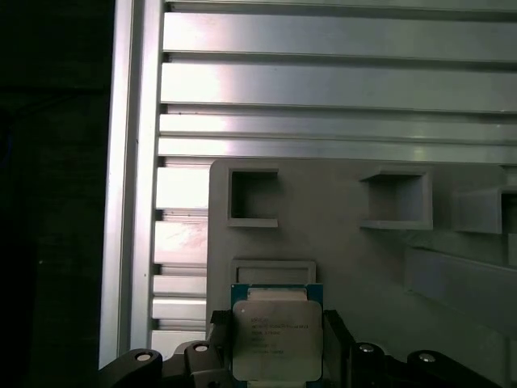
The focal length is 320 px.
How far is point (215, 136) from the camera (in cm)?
24.1
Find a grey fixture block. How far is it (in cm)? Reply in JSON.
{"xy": [399, 189], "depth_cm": 22.4}
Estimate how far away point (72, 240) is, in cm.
106.0
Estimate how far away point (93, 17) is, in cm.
109.7
